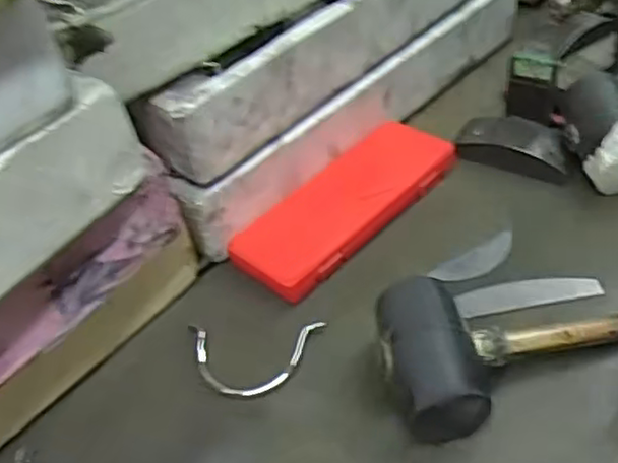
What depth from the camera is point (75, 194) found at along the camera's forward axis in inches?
19.02

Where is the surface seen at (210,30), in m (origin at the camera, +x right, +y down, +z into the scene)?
(-0.087, -0.178, 0.602)

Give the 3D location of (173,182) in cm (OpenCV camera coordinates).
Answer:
(-13.0, -4.8, 65.9)

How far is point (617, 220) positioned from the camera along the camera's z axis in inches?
26.29

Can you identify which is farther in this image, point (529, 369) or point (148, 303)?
point (148, 303)

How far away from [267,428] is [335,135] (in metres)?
0.328

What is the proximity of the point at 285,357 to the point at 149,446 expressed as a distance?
0.428ft

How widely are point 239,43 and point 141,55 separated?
10.7 cm

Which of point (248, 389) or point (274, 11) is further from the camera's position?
point (274, 11)

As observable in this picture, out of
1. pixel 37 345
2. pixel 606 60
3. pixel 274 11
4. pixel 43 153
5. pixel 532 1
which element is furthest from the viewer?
pixel 532 1

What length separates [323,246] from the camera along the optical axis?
666mm

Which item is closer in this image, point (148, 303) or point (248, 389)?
point (248, 389)

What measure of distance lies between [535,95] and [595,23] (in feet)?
0.616

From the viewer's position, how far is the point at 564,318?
0.590 metres

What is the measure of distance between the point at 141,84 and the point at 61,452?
314 mm

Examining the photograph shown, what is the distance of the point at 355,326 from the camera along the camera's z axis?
60.7 centimetres

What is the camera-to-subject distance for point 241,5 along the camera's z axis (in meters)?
0.612

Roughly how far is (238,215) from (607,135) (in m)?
0.375

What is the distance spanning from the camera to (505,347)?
53.4cm

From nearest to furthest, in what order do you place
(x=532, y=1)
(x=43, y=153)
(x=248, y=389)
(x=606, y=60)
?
(x=43, y=153), (x=248, y=389), (x=606, y=60), (x=532, y=1)

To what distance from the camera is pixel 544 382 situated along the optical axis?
1.788ft

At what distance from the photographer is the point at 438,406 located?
0.485 meters

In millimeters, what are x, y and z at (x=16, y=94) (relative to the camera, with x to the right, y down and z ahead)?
(-178, -83, 422)
